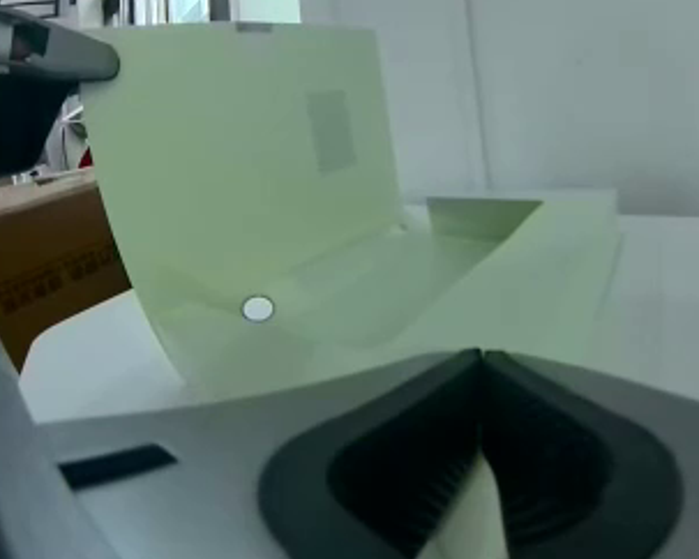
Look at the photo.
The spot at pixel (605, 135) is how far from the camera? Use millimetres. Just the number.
349

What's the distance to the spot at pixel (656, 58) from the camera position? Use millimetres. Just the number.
253

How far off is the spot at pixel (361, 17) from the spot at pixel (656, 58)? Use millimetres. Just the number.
523

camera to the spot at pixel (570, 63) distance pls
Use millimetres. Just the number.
337

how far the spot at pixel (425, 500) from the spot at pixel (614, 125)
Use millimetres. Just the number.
478

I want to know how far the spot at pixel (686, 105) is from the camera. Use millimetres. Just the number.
253

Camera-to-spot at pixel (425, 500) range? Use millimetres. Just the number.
97

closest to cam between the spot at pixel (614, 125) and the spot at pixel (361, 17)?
spot at pixel (614, 125)

